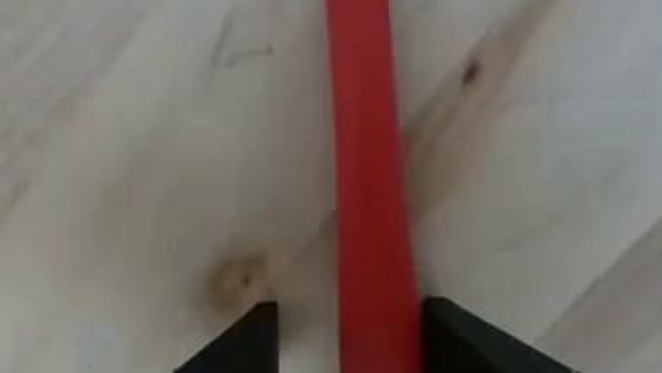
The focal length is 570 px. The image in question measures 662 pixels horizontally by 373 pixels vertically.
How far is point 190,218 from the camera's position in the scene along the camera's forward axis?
94 mm

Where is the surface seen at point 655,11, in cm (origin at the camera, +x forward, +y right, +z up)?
(8.3, 4.5, 2.4)

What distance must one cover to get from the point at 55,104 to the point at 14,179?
0.62 inches

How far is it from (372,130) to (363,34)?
0.014 m

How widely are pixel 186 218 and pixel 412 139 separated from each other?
39 mm

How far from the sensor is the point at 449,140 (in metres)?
0.089

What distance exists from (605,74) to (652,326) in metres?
0.045

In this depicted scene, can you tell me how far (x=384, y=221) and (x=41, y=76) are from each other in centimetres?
5.9

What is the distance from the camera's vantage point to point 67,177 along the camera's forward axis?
92mm

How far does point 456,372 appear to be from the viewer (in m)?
0.087

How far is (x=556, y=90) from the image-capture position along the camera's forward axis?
0.283 feet

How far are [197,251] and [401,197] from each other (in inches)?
1.41

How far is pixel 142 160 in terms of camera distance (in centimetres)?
9.1

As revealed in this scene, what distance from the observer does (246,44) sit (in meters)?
0.085

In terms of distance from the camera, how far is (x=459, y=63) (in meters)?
0.086

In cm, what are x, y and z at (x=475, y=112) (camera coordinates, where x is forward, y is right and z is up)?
(8.8, 2.2, 1.1)

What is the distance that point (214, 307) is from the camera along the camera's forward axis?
9.9 cm

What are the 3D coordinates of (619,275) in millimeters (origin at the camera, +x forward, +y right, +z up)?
(95, 47, -15)
